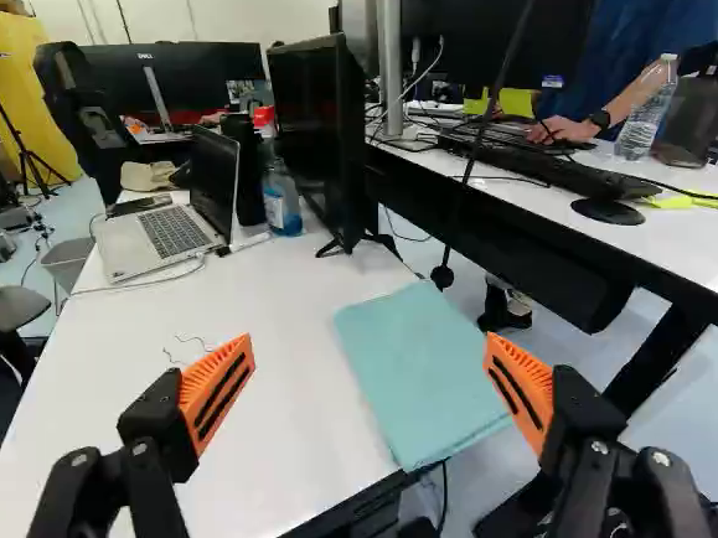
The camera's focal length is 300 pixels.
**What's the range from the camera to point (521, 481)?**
36.8 in

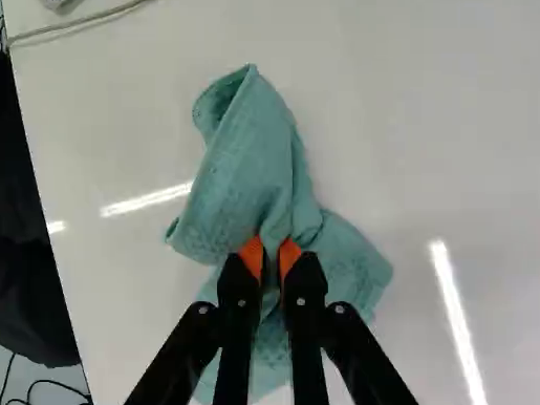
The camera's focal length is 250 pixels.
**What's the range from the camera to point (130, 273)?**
8.7 in

